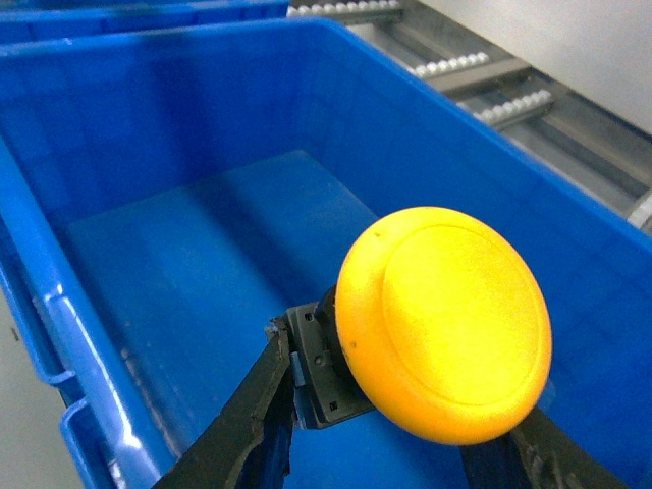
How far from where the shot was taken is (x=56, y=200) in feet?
1.151

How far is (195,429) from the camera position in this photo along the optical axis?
291 millimetres

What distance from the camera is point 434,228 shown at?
6.9 centimetres

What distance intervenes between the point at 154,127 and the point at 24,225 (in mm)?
208

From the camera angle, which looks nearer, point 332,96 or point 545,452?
point 545,452

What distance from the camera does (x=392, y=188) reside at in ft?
1.404

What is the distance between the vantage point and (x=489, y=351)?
63 mm

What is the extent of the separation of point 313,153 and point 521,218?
0.270 m

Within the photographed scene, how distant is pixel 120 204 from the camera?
1.317 feet

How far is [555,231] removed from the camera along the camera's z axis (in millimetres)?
310

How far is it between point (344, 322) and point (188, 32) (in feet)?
1.163

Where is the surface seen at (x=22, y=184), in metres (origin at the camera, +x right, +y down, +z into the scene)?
(-0.156, -0.034, 0.203)

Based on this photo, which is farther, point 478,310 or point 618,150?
point 618,150

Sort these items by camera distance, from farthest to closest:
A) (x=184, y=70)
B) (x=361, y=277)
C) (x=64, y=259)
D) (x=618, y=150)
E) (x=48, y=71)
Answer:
(x=618, y=150) > (x=184, y=70) > (x=48, y=71) > (x=64, y=259) > (x=361, y=277)

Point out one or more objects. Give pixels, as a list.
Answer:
- pale grey wall (571, 46)

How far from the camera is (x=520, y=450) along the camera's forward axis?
2.61 inches

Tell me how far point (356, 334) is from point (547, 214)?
0.983ft

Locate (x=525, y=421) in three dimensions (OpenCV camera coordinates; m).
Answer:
(0.035, 0.030, 0.072)
